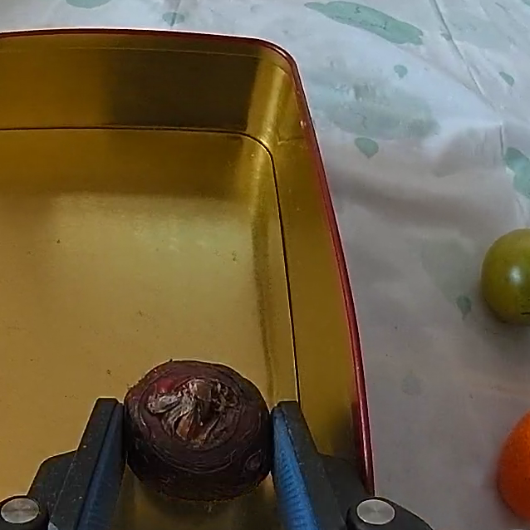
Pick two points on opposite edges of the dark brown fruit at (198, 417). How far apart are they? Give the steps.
Real size ≈ 3.4 cm
Edges: (198, 360), (198, 501)
Size in pixels = 501 − 360 = 141 px
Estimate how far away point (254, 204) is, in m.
0.185
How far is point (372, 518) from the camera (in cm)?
7.2
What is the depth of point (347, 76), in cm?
22.6
